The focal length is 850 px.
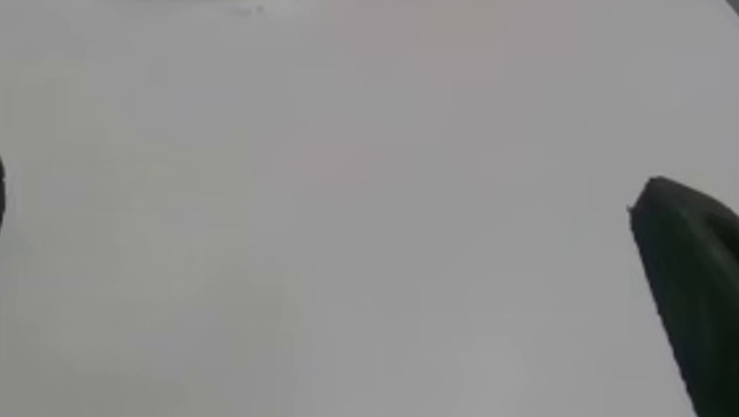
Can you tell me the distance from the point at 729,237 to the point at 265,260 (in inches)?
8.72

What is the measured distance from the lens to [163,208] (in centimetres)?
32.9

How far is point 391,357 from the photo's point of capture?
28.8cm

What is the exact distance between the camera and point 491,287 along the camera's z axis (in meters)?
0.322

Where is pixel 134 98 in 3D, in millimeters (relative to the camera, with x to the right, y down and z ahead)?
(-108, -51, 383)

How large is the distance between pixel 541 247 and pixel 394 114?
99mm

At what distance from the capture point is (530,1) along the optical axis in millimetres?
506

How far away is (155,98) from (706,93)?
0.889 feet

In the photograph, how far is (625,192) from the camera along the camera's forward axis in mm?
378

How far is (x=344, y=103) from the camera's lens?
40.2cm

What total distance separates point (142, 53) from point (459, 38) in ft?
0.545

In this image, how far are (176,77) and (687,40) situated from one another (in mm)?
278

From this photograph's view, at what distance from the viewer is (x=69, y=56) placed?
0.403 m

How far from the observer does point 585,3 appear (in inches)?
20.09

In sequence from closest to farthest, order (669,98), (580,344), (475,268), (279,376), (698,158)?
(279,376)
(580,344)
(475,268)
(698,158)
(669,98)

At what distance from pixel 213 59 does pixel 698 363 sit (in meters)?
0.342

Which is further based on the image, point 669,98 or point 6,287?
point 669,98

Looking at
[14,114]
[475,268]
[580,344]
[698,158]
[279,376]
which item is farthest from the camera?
[698,158]

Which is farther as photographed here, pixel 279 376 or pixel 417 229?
pixel 417 229

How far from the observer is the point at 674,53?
475 millimetres

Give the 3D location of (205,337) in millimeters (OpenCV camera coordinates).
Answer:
(-56, 43, 282)

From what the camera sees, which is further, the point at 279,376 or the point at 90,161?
the point at 90,161

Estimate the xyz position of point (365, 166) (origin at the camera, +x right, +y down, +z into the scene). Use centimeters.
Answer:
(-0.3, -1.8, 36.7)
